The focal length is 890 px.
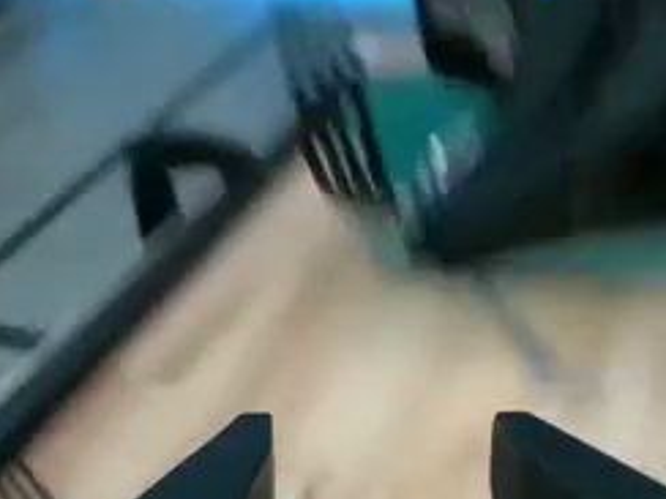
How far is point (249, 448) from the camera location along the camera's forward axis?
9.2cm

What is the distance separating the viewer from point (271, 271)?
1.725 feet

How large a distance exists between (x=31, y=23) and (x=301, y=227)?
3653 mm

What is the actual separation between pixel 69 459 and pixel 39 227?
201.8 centimetres

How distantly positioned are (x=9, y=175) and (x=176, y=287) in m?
2.271

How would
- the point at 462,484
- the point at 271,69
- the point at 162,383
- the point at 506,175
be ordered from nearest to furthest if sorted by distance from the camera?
the point at 506,175, the point at 462,484, the point at 162,383, the point at 271,69

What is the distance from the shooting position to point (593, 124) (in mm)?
202

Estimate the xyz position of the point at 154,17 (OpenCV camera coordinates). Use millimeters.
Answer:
(-747, -961, 3712)

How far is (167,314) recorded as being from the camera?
0.500 m

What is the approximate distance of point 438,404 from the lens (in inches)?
16.31

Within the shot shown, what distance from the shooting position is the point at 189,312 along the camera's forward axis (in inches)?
19.72

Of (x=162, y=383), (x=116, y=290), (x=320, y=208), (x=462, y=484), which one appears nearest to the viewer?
(x=462, y=484)

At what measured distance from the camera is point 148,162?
1.991 ft

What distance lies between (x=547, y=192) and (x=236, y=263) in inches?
14.06

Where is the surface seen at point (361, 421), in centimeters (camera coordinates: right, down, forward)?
(1.3, 8.0, 41.0)

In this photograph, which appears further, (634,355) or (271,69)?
(271,69)

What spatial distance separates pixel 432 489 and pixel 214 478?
0.998 feet

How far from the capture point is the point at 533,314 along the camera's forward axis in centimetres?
46.6

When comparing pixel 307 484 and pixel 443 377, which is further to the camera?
pixel 443 377

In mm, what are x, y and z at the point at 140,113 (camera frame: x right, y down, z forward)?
(-625, -439, 2872)

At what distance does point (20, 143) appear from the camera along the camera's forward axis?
9.164 feet

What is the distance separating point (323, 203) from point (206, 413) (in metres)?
0.204

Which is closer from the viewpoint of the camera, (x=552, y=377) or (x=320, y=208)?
(x=552, y=377)
